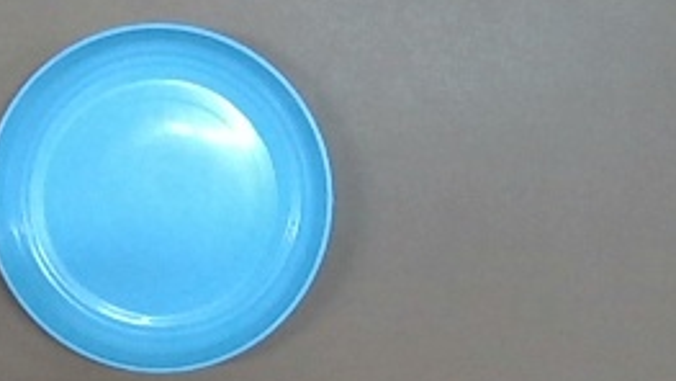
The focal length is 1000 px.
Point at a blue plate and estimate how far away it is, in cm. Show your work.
Location: (158, 181)
Edges: (158, 24), (158, 371)
Size in pixels = 371 − 24 = 347 px
Physical size ≈ 19.8 cm
Depth = focal length × physical size / size in pixels = 1000 × 19.8 / 347 = 57.1 cm
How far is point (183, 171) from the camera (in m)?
0.578
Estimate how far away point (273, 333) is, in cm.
59.6
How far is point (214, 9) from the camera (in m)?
0.574
